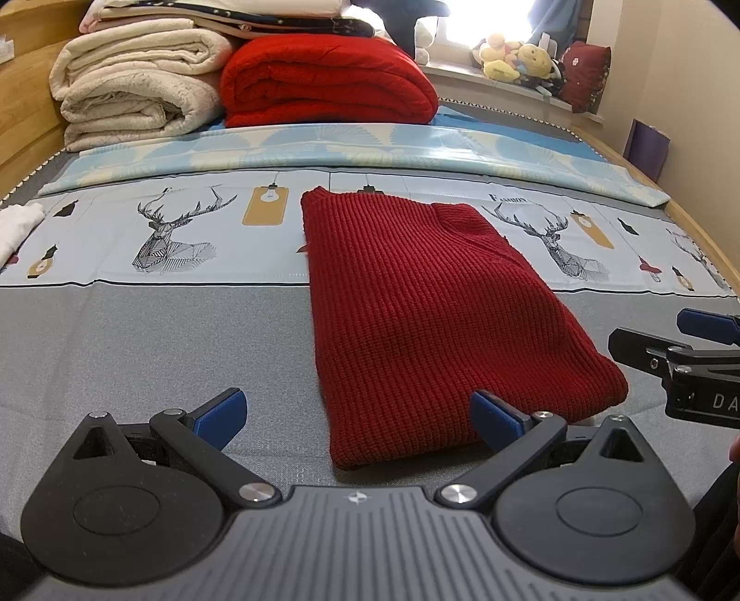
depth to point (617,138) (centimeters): 111.3
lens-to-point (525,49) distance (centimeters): 107.0
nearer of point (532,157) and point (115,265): point (115,265)
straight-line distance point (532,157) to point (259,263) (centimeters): 78.8
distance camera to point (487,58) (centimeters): 114.8
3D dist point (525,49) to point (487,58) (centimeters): 19.2
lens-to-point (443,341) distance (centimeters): 24.1
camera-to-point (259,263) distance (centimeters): 40.8
